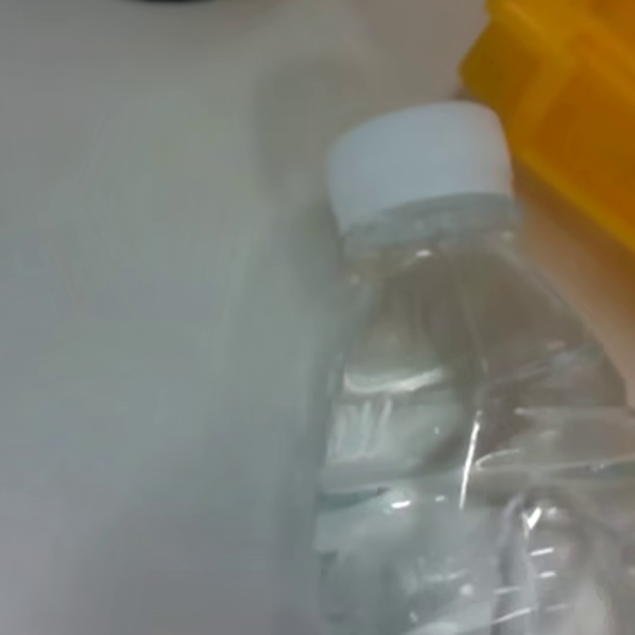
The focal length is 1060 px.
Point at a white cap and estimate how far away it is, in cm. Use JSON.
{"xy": [424, 152], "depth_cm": 17.4}
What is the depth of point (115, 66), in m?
0.217
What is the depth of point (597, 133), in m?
0.173
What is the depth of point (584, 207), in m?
0.194
